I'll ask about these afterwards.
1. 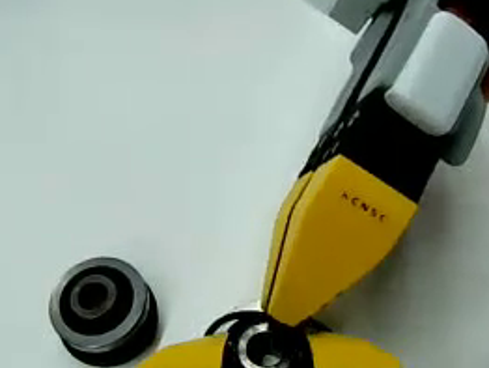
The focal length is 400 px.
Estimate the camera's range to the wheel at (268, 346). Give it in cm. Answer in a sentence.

It's about 13.2 cm away.

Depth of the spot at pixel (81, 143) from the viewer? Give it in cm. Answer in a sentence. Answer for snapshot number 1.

The camera is 24.7 cm from the spot at pixel (81, 143).

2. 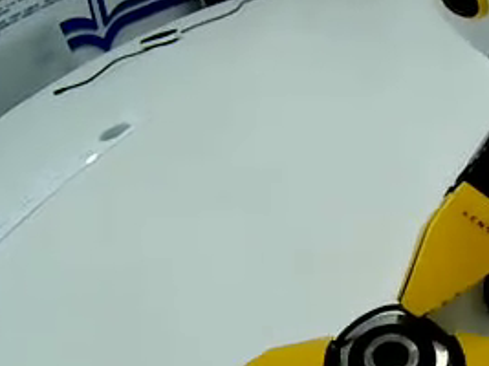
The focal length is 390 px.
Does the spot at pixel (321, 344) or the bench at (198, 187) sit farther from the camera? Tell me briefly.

Farther: the bench at (198, 187)

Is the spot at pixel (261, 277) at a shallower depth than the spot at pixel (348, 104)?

yes

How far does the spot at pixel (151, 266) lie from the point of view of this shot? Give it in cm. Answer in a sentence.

It's about 23.4 cm away.

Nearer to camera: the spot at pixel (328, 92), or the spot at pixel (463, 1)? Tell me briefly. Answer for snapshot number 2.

the spot at pixel (463, 1)

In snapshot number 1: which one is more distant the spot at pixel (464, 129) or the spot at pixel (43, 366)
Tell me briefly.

Looks like the spot at pixel (43, 366).

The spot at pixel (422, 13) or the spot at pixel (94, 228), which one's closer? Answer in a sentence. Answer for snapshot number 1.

The spot at pixel (422, 13) is in front.

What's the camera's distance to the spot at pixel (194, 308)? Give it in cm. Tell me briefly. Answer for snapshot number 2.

19.7 cm or so.

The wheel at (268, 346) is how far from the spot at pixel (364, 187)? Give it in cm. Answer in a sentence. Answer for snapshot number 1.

The distance is about 6.9 cm.

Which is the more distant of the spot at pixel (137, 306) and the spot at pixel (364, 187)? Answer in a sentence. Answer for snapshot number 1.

The more distant is the spot at pixel (137, 306).

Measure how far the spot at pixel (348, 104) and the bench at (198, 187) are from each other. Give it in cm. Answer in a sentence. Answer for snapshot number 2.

They're about 15.2 cm apart.

